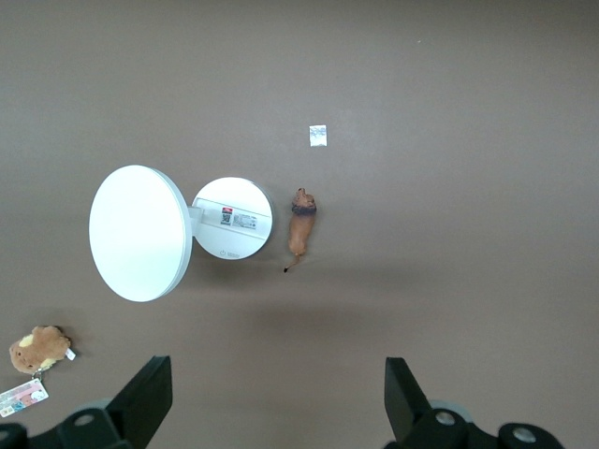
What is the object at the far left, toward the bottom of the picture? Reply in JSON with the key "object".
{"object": "small brown plush toy with a tag attached"}
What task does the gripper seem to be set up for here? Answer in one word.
Picking
Camera-wise, pixel (167, 228) or pixel (63, 238), which is closer?
pixel (167, 228)
Next, the distance between pixel (138, 34) and the tag near (22, 397).
23.5 inches
How far does pixel (197, 52) sit from pixel (492, 380)?
26.0 inches
Compute the depth of the tag near (22, 397) in camera coordinates.
22.9 inches
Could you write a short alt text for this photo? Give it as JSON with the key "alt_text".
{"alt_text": "A white item made of two joined discs, a small brown animal figure and a plush toy lie on a plain greyish-brown surface, with black gripper fingers at the bottom edge."}
